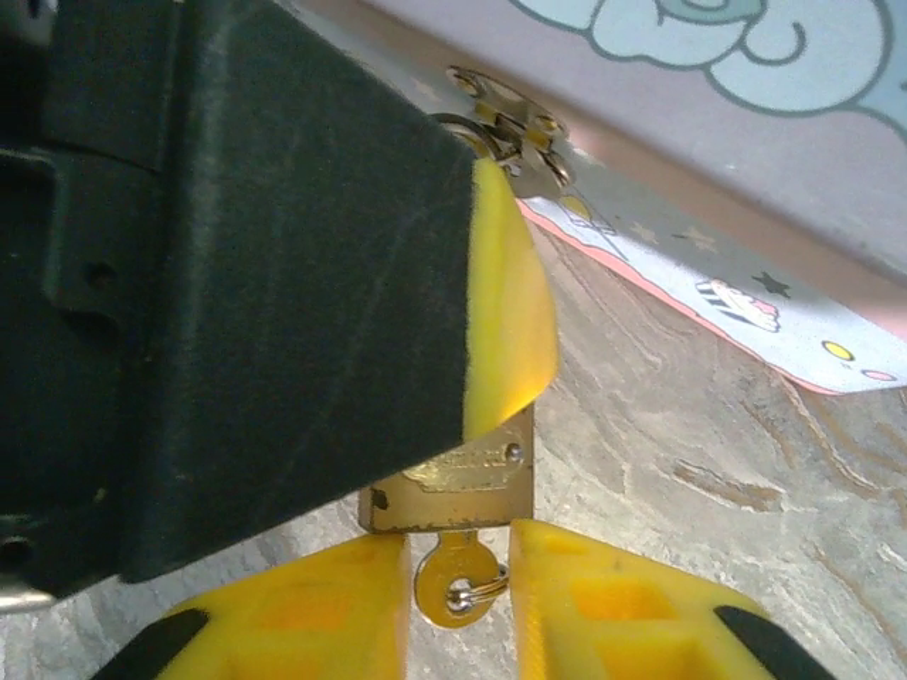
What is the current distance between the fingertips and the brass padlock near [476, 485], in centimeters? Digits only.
1.2
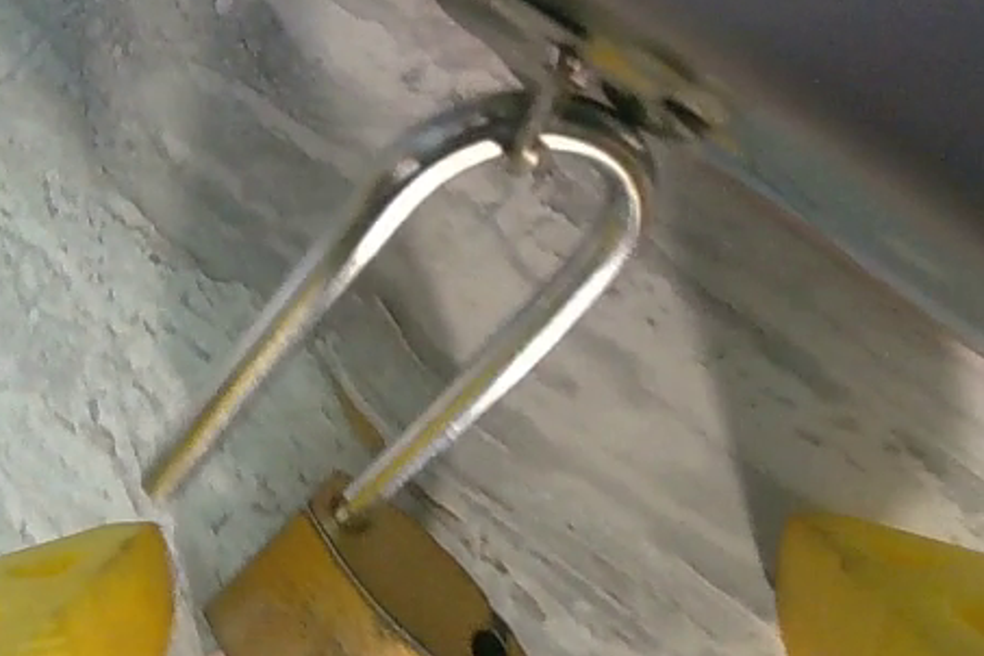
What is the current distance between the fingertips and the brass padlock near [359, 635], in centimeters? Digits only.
1.5
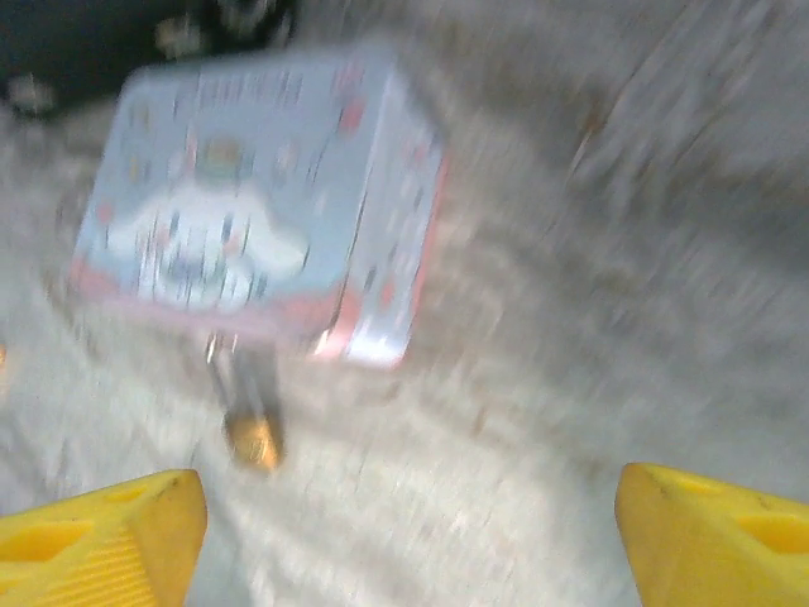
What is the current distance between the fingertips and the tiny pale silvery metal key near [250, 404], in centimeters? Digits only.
21.4
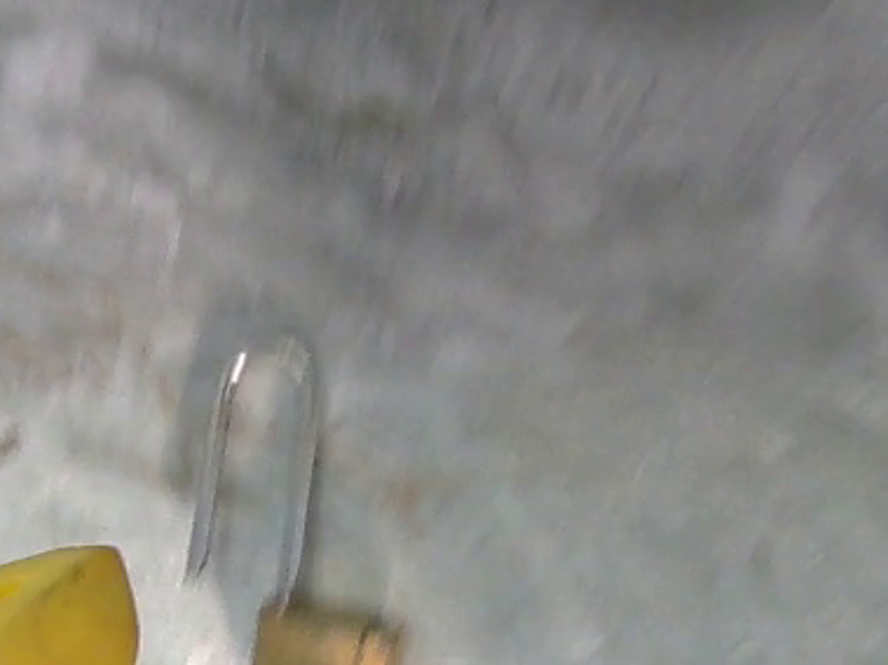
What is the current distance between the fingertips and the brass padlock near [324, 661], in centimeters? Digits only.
11.1
